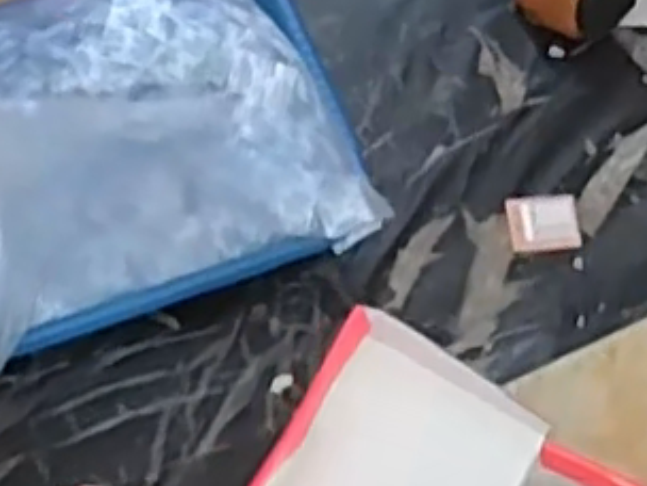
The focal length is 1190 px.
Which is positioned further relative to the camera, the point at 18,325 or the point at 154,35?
the point at 154,35

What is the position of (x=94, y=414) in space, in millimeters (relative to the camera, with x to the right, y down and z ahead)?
(-143, 106, 757)

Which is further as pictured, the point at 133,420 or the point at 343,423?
the point at 133,420

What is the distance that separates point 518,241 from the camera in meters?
0.819

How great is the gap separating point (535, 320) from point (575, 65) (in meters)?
0.208

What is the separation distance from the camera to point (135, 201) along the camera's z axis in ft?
2.535

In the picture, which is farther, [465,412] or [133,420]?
[133,420]

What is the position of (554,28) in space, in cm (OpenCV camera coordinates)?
(17.2, -16.0, 87.1)

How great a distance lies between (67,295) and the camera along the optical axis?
773 mm

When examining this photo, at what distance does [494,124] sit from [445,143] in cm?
4.0

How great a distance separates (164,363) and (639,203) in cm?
34.7

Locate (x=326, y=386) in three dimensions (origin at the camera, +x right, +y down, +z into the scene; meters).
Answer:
(0.002, 0.074, 0.620)

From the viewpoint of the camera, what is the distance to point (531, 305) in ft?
2.627

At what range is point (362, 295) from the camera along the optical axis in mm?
789

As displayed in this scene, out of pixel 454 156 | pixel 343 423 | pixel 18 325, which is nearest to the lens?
pixel 343 423

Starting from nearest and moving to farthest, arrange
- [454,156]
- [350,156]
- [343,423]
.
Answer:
1. [343,423]
2. [350,156]
3. [454,156]

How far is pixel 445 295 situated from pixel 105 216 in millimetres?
233

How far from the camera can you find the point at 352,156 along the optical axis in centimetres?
74.4

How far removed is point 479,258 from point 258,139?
0.189 m

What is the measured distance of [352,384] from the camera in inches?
24.38

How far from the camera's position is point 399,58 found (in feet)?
2.849

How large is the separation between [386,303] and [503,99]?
0.183m

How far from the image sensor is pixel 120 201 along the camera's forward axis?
2.555ft
